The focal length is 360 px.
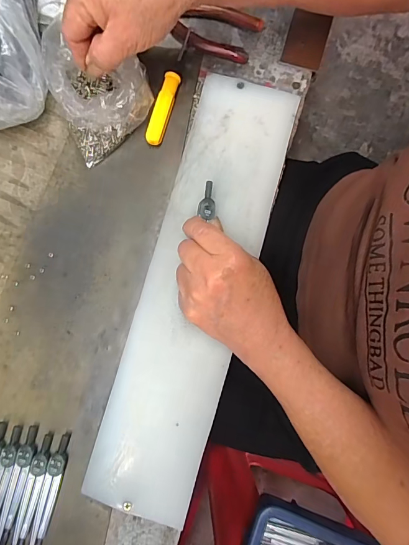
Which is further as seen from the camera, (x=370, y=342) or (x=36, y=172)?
(x=36, y=172)

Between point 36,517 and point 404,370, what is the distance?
1.040 ft

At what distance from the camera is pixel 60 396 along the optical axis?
317 mm

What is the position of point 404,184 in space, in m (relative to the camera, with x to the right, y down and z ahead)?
(0.140, -0.061, 0.260)

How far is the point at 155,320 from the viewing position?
32.3cm

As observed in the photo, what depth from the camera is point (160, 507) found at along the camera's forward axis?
0.29m

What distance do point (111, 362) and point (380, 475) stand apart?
0.23m

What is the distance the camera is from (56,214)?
0.34 meters

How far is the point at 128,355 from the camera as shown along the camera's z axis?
0.32 metres

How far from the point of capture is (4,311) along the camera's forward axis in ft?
1.08

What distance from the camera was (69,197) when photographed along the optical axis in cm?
34.7

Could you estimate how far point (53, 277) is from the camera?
0.34 meters

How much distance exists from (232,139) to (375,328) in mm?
210

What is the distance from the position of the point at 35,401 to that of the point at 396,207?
337mm

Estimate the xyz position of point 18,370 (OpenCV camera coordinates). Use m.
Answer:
(-0.171, 0.090, 0.322)

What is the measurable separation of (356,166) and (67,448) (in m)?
0.46

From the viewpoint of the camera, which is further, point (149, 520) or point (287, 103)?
point (287, 103)

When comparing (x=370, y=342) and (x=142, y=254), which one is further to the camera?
(x=142, y=254)

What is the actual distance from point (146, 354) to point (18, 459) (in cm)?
14.1

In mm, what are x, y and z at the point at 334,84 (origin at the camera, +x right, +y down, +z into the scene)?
(359, -522, 1035)

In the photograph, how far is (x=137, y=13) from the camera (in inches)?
10.31
